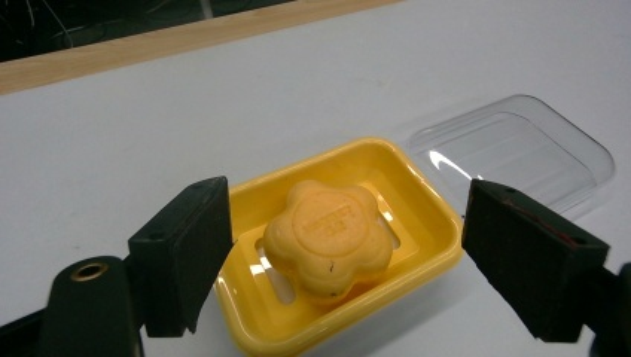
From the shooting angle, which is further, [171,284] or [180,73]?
[180,73]

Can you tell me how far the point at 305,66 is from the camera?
30.8 cm

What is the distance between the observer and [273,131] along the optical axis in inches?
10.12

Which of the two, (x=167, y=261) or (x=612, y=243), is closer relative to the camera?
(x=167, y=261)

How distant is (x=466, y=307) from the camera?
0.182 m

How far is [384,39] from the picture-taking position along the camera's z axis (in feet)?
1.114

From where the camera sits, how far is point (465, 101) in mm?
285

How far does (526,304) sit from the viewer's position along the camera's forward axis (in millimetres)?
71

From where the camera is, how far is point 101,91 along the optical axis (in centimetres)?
27.7

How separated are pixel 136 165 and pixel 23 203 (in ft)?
0.235

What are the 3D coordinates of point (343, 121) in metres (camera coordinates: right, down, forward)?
(0.022, -0.047, 0.266)

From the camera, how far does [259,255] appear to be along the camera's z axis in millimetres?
189

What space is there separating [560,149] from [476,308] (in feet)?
0.525

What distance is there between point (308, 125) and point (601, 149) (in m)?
0.236

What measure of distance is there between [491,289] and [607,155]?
165mm

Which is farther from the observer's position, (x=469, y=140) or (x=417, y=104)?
(x=417, y=104)

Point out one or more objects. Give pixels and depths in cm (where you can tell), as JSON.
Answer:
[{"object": "clear plastic lid", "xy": [514, 149]}, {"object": "orange flower-shaped soap bar", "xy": [328, 240], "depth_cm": 15.4}, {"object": "yellow plastic soap dish", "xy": [427, 223], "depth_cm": 18.7}]

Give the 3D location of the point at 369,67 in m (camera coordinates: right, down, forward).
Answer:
(0.052, -0.107, 0.310)
